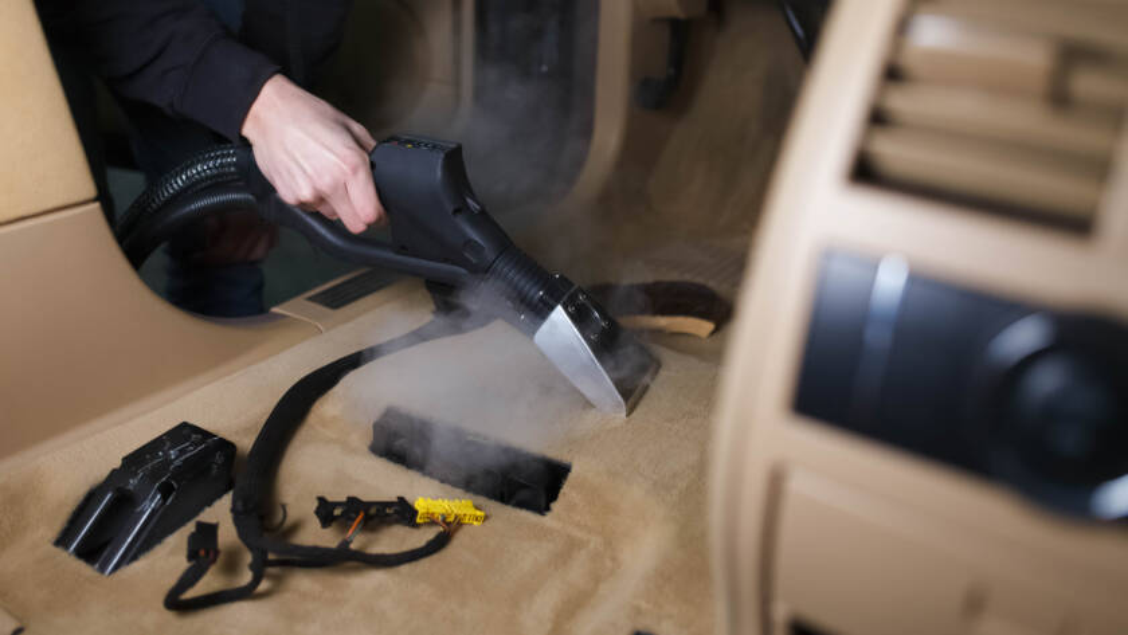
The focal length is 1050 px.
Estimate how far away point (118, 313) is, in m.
0.787
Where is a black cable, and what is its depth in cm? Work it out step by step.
Pixel: (269, 467)
Opposite edges: (191, 610), (454, 312)
Span in pixels = sqrt((454 - 191)^2 + (610 - 312)^2) = 397 px
True span: about 27.3 cm
Distance = focal length * true span / span in pixels = 1050 * 27.3 / 397 = 72.2 cm
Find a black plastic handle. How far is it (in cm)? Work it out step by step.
Pixel: (412, 215)
Opposite edges: (246, 183), (512, 242)
Span in pixels = sqrt((512 - 246)^2 + (242 - 183)^2) = 272 px
True span: about 19.7 cm
Distance = focal length * true span / span in pixels = 1050 * 19.7 / 272 = 76.0 cm
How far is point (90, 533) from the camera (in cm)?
70.1
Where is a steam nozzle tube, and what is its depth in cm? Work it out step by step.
Pixel: (575, 333)
Opposite edges: (498, 258), (641, 398)
Span in pixels = sqrt((641 - 498)^2 + (398 - 258)^2) = 200 px
True span: about 14.4 cm
Distance = focal length * true span / span in pixels = 1050 * 14.4 / 200 = 75.6 cm
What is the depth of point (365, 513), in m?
0.705
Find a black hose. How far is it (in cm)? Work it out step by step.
Pixel: (180, 219)
Opposite edges: (121, 247), (246, 188)
Span in pixels = sqrt((246 - 121)^2 + (247 - 188)^2) = 138 px
True span: about 11.8 cm
Distance = focal length * true span / span in pixels = 1050 * 11.8 / 138 = 89.8 cm
